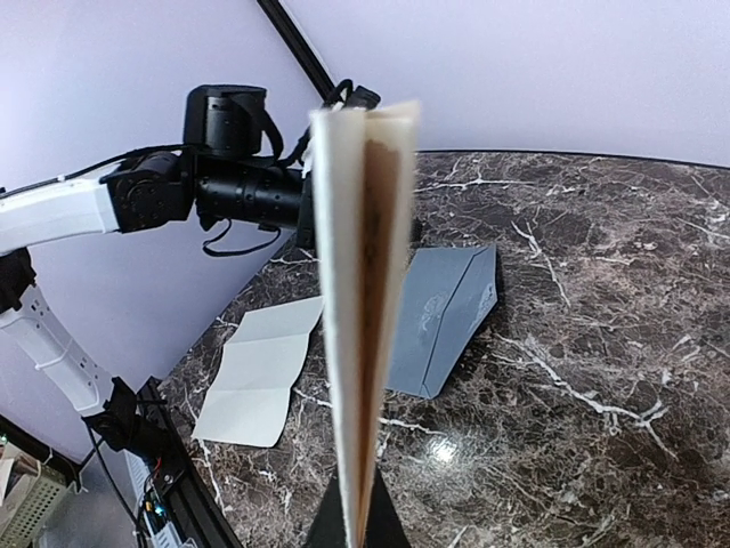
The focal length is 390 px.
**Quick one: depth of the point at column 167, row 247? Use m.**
About 0.700 meters.

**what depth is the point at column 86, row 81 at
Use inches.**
About 21.0 inches.

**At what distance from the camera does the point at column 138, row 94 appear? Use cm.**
About 60.2 centimeters.

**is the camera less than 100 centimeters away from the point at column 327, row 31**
Yes.

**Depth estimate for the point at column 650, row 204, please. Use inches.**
About 15.3 inches.

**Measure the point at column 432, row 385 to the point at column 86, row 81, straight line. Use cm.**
About 74.7 centimeters.

